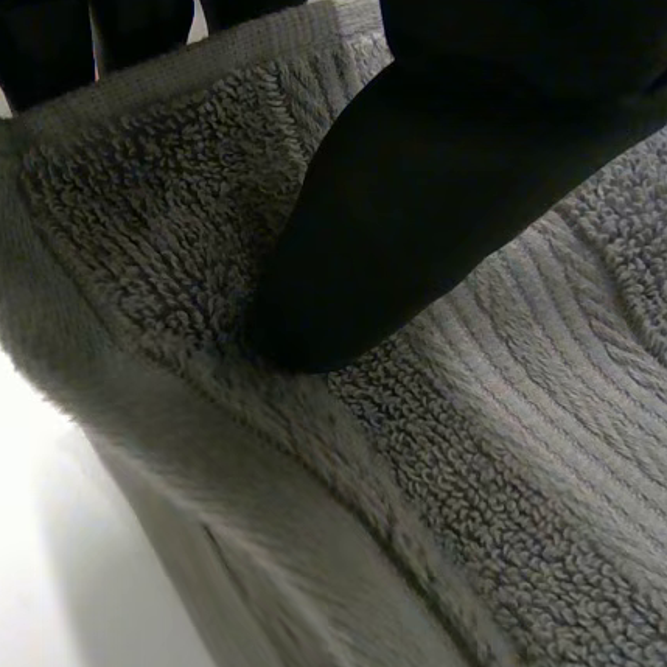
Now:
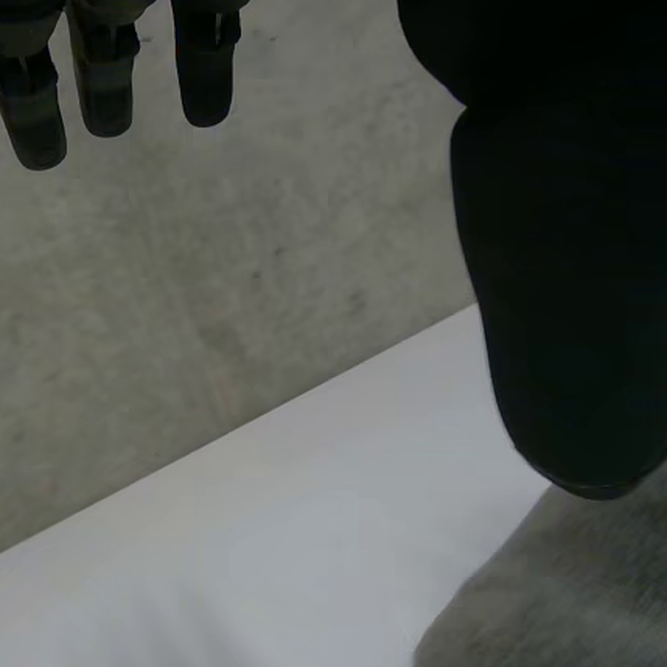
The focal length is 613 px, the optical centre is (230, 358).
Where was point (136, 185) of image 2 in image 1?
out of view
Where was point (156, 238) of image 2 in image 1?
out of view
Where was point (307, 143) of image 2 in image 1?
out of view
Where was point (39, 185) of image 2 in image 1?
out of view
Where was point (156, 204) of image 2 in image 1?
out of view
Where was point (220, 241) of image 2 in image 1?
out of view
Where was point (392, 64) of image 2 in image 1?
out of view
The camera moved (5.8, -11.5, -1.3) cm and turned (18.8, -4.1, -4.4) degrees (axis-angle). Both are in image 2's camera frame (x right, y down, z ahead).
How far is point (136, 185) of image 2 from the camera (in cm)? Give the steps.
Same point in image 1: out of view, so can't triangulate
Depth ≈ 64.3 cm
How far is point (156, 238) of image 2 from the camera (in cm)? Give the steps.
Same point in image 1: out of view, so can't triangulate
Depth ≈ 65.5 cm
